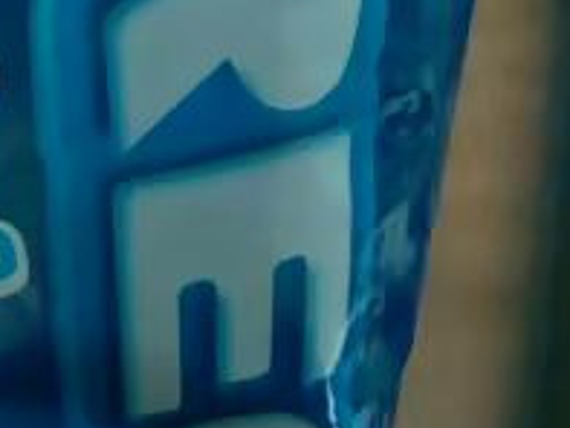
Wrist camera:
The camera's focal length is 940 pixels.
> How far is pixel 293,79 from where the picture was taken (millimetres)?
63
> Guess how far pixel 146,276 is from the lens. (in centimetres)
6.1
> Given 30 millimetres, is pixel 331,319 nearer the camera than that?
no
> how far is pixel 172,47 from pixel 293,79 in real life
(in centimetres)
0.8
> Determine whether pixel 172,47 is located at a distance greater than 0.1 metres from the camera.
no
